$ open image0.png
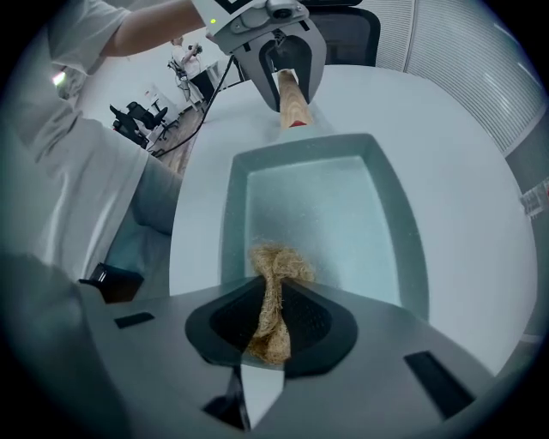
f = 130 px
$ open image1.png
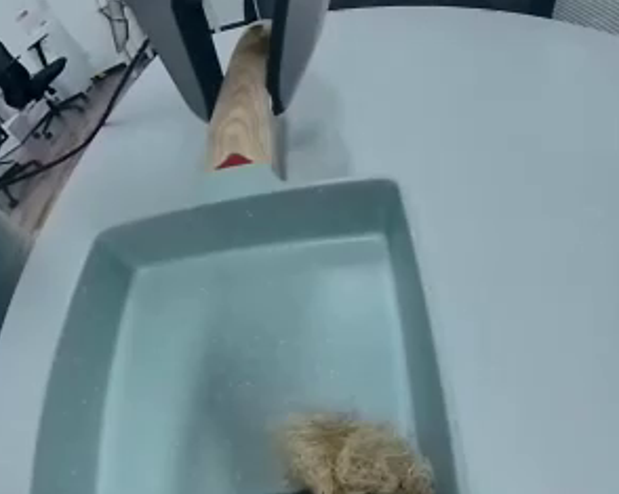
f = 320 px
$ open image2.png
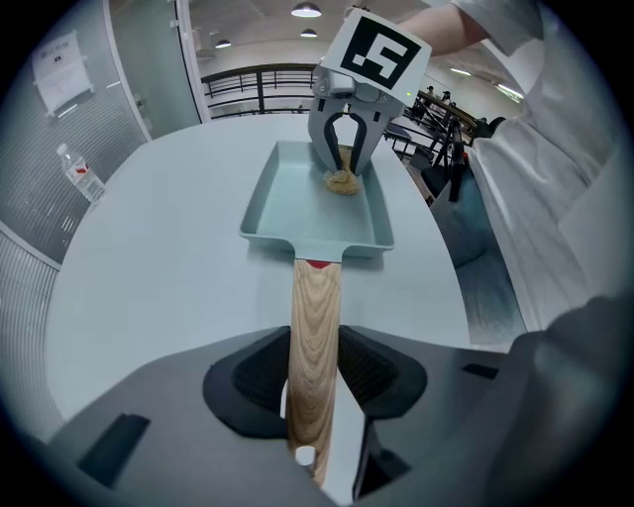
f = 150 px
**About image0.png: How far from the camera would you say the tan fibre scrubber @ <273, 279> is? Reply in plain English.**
Its depth is about 10.4 centimetres.

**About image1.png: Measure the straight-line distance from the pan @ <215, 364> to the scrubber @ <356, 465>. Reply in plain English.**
About 7.7 centimetres apart.

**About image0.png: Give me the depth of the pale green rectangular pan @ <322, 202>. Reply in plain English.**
Roughly 12.9 centimetres from the viewpoint.

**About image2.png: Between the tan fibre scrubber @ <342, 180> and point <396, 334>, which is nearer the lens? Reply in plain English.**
Closer: point <396, 334>

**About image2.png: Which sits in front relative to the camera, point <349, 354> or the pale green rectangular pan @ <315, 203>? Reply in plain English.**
Pretty sure it's point <349, 354>.

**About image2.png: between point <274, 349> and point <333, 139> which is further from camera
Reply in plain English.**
Point <333, 139>, I'd say.

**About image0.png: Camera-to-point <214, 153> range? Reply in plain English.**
Maybe 20.4 centimetres.

